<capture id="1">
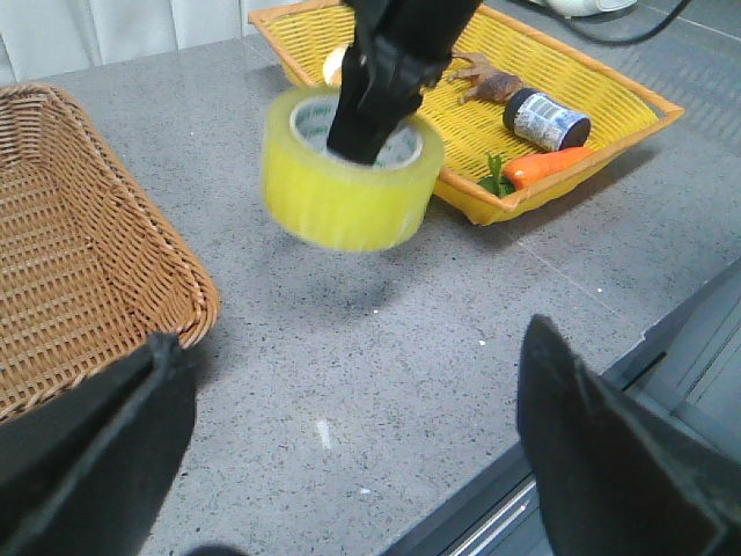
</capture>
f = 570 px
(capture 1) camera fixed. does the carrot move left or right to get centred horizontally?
left

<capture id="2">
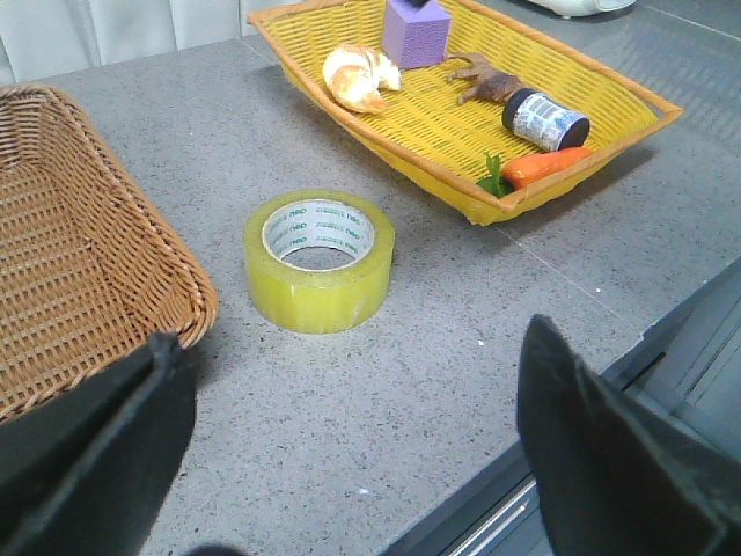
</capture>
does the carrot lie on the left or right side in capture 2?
right

